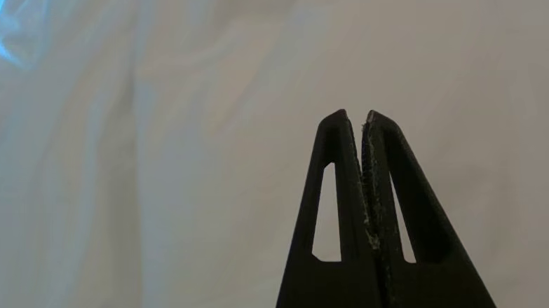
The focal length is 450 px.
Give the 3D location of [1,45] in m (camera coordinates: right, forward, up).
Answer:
(-0.341, 0.600, 0.137)

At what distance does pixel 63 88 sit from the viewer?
0.48m

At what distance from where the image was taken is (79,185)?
0.42 metres

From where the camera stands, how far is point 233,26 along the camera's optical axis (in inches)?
14.00

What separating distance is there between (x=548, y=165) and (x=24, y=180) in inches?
18.65

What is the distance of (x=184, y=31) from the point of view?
37.4cm

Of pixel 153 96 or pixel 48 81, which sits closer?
pixel 153 96

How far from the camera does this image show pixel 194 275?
308 mm

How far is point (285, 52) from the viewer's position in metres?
0.32

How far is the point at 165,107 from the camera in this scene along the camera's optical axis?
361 mm

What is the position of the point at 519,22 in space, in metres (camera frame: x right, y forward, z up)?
(0.194, 0.329, 0.105)

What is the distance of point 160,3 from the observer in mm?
395

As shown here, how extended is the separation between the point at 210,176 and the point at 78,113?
0.20 metres

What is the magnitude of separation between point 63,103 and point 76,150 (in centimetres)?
6.7

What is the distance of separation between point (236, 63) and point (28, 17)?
377 millimetres

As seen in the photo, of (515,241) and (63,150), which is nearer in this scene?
(515,241)

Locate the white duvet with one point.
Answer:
(507,100)

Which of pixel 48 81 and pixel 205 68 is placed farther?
pixel 48 81
